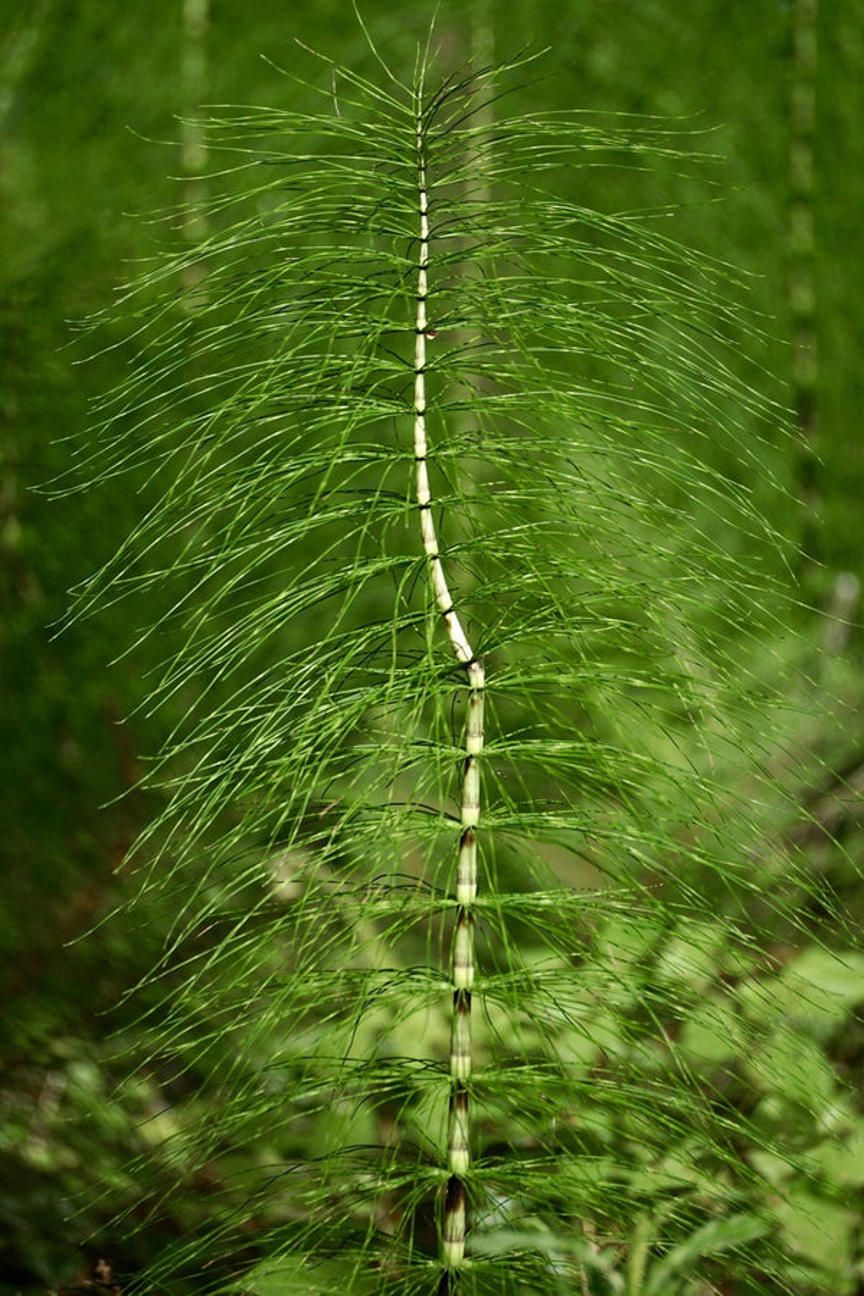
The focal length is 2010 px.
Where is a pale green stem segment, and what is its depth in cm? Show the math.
Pixel: (474, 786)
Opposite edges: (422, 121), (448, 1288)
Apparent size = sqrt((448 - 422)**2 + (1288 - 121)**2) = 1167 px
True size ~ 65.0 cm
Depth = focal length * true size / apparent size = 2010 * 65.0 / 1167 = 112.0 cm
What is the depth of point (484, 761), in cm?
114.8
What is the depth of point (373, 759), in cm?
112.3
